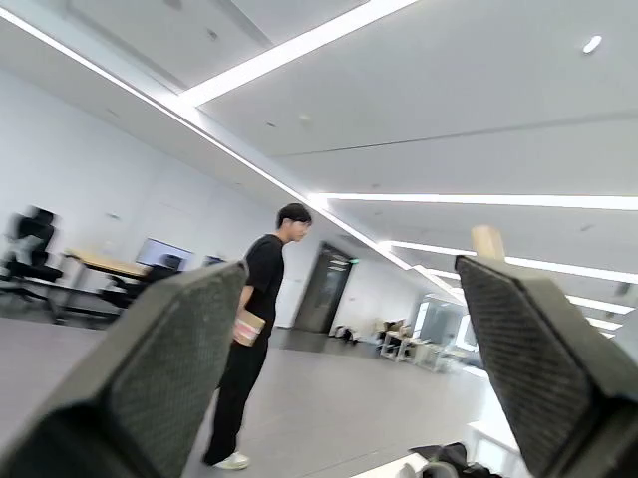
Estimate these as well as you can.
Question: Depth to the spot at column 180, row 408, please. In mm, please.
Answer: Approx. 63 mm

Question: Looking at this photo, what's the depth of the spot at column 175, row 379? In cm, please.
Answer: Approx. 6.2 cm

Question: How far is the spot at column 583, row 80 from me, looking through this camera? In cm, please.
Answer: Approx. 175.8 cm

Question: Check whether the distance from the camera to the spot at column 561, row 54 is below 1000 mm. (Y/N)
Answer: N

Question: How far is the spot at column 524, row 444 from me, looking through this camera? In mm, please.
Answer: Approx. 63 mm

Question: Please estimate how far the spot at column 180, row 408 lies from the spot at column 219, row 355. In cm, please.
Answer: Approx. 1.8 cm

